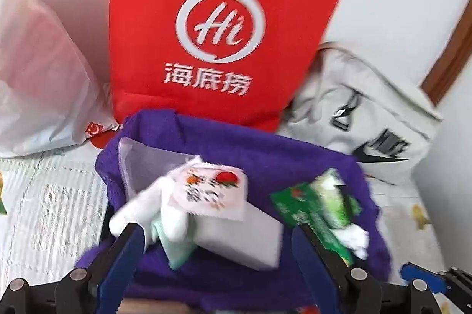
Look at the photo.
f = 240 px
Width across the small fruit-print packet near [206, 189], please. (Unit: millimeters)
Roughly 64 millimeters.
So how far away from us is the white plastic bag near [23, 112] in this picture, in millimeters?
Roughly 163 millimeters.
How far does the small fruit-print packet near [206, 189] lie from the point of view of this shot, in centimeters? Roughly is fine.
Roughly 20 centimeters.
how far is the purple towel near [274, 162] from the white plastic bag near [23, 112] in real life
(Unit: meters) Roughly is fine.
Roughly 0.31 meters.
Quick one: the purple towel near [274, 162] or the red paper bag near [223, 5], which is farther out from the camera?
The purple towel.
